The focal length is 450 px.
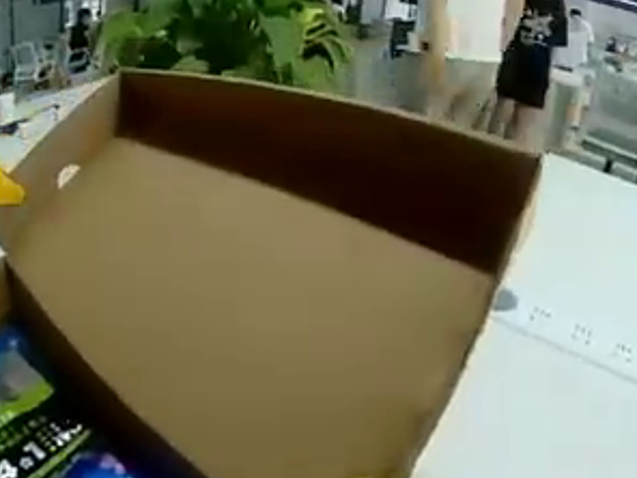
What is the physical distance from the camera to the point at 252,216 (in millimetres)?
225

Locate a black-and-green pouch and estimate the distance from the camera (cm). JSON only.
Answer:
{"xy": [11, 444], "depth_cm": 18.9}

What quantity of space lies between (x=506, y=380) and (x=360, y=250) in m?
0.186

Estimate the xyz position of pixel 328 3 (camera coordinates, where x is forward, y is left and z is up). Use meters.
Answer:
(0.570, -0.004, 0.327)

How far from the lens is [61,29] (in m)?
5.125

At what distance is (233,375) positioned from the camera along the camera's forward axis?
0.570 ft

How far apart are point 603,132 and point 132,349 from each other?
9.918 feet

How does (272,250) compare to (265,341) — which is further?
(272,250)

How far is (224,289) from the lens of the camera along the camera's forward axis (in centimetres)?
20.1

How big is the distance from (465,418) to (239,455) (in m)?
0.181

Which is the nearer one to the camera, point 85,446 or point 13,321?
point 85,446

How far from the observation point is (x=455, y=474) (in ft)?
0.764

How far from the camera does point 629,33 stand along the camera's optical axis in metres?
4.379

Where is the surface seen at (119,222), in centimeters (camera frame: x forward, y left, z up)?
(25.1, 11.8, 1.2)

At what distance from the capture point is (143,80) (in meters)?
0.293

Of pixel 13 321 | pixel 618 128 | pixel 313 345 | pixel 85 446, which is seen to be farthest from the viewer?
pixel 618 128

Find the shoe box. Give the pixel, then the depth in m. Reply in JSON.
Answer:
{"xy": [119, 423], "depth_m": 0.188}

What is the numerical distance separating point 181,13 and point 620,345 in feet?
1.935

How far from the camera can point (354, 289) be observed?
7.37 inches
